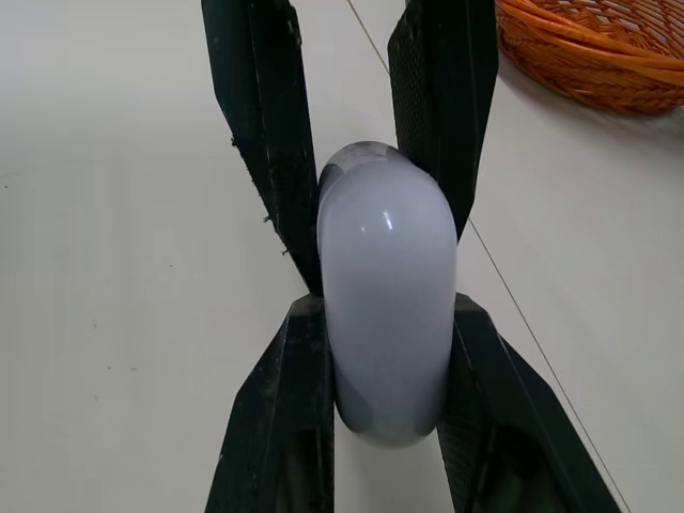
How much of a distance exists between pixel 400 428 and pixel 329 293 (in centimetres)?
2.6

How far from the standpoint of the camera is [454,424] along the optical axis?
0.07 m

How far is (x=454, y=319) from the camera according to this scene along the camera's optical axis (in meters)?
0.07

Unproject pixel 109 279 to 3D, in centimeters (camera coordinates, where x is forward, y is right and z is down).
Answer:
(20.6, -11.7, 1.1)

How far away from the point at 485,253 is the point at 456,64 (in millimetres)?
205

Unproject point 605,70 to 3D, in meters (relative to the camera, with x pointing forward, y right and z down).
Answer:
(0.335, 0.213, -0.153)

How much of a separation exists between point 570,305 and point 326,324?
23.3cm

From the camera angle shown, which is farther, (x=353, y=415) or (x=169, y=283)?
(x=169, y=283)

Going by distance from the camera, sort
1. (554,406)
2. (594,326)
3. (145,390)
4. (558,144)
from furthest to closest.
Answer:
(558,144)
(594,326)
(145,390)
(554,406)

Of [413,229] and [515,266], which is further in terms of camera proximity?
[515,266]

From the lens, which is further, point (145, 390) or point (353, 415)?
point (145, 390)

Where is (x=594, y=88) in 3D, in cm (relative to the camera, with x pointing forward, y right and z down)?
(36.3, 22.1, -14.9)

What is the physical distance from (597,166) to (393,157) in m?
0.34

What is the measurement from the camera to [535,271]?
265 millimetres

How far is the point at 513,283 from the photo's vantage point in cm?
25.6

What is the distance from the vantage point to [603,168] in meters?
0.34

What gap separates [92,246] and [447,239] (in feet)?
0.69

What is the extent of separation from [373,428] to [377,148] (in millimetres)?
48

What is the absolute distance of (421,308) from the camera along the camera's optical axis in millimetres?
63

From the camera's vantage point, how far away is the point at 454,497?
0.226 feet

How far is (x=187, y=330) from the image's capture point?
0.653ft

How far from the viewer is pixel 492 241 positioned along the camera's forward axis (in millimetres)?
273

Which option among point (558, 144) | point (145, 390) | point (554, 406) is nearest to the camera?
point (554, 406)
